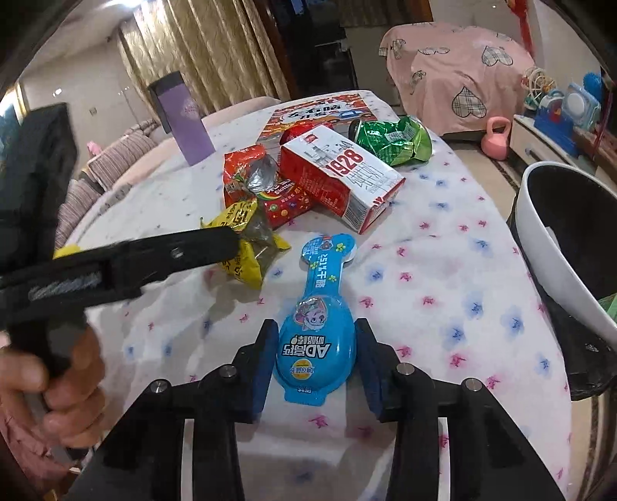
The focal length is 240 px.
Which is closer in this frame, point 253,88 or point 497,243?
point 497,243

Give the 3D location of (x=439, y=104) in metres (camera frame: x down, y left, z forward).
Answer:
(-0.831, -0.653, 0.894)

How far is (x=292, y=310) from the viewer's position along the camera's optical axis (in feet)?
0.461

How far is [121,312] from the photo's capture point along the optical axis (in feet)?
0.594

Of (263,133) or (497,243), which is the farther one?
(263,133)

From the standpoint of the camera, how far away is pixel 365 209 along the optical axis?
146mm

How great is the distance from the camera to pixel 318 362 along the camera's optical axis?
102 mm

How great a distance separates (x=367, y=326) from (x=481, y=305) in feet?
0.225

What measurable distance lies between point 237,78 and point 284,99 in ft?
1.688

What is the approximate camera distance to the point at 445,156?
20.7 cm

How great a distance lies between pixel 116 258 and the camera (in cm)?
6.6

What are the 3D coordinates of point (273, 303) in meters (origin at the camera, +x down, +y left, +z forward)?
(0.025, 0.025, 0.146)

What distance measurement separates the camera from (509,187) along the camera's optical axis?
80.5cm

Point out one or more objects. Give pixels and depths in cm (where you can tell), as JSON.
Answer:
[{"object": "blue spoon-shaped packet", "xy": [320, 308], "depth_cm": 12.0}, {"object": "crushed green can", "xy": [393, 141], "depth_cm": 20.2}, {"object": "white bin", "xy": [540, 239]}]

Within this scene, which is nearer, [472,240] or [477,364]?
[477,364]

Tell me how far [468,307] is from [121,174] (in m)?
2.460

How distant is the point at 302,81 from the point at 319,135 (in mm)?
3532

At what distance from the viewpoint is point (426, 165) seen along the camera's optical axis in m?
0.200
